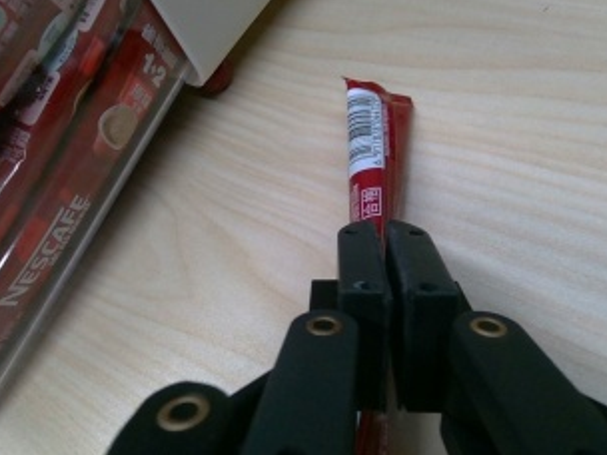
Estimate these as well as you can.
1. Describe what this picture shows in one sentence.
A gripper is positioned over a stick-shaped sachet on a light wood-grain surface, with more packets in a see-through container at the upper left.
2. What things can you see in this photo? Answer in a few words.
Coffee sachets, a clear container, a gripper, a wooden surface
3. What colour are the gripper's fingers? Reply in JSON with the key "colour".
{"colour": "black"}
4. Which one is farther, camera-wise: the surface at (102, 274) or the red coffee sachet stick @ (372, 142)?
surface at (102, 274)
